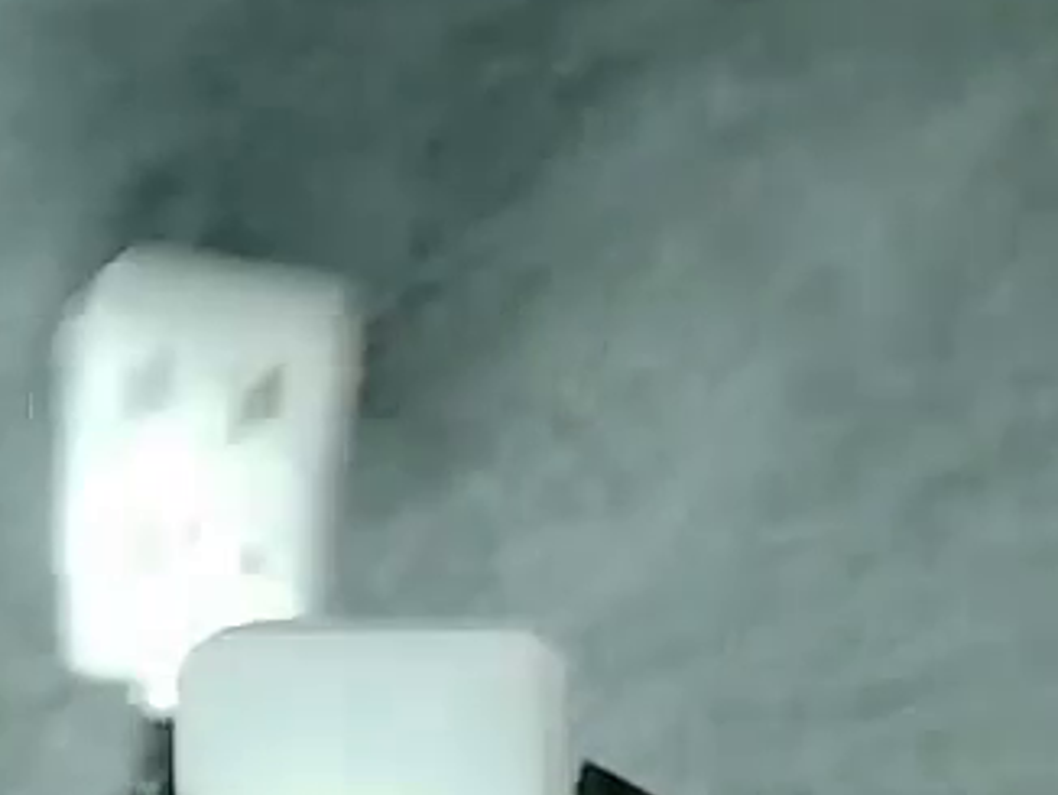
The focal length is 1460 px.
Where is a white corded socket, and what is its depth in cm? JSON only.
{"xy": [206, 365], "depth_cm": 16.2}
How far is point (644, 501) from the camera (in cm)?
19.2
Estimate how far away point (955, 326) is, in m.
0.184
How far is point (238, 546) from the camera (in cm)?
17.3
